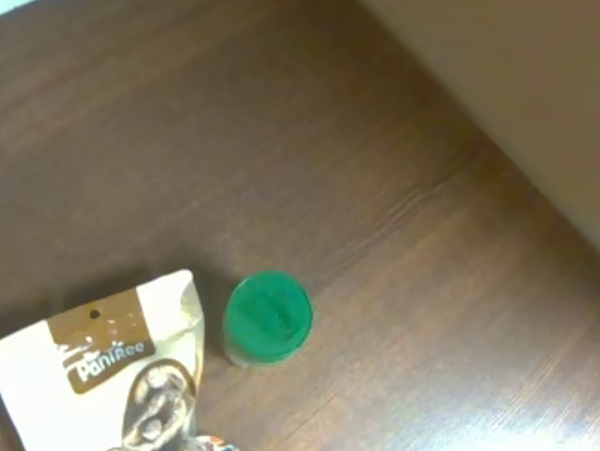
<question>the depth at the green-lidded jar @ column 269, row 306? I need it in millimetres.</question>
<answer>453 millimetres</answer>
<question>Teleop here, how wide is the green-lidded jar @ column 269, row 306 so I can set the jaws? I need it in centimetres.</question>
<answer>6.5 centimetres</answer>
